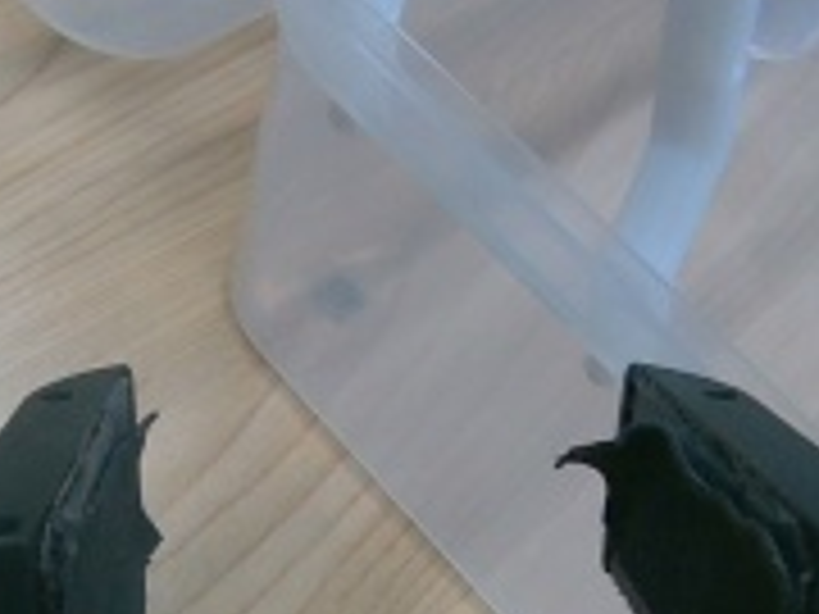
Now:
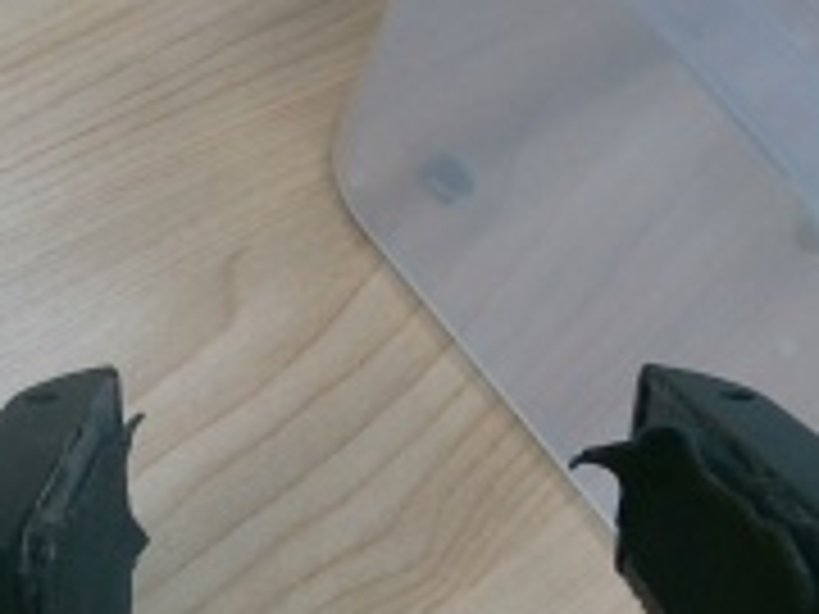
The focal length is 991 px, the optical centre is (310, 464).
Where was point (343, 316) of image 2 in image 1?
[242, 435]
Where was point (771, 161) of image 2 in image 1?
[551, 310]
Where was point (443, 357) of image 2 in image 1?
[339, 467]
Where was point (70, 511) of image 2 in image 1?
on the gripper
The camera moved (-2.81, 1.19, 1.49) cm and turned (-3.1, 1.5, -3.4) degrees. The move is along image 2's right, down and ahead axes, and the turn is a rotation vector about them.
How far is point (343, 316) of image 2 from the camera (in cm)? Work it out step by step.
Match in image 1: (242, 435)
Lens distortion: small
With the camera's turn undone = (242, 435) rotated by (3.1, -1.5, 3.4) degrees = (219, 376)
Parallax in x = 219 - 343 = -124 px
Pixels from centre = 219 - 310 = -91 px
Depth = (focal length × move right - pixels from centre × move ahead) / parallax = (991 × (-2.81) - (-91) × 1.49) / (-124) = (-2784.71 - (-135.59)) / (-124) = -2649.12 / (-124) = 21.4 cm
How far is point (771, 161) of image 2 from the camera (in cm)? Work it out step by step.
Match in image 1: (551, 310)
Lens distortion: small
With the camera's turn undone = (551, 310) rotated by (3.1, -1.5, 3.4) degrees = (536, 270)
Parallax in x = 536 - 771 = -235 px
Pixels from centre = 536 - 310 = 226 px
Depth = (focal length × move right - pixels from centre × move ahead) / parallax = (991 × (-2.81) - 226 × 1.49) / (-235) = (-2784.71 - 336.74) / (-235) = -3121.45 / (-235) = 13.3 cm
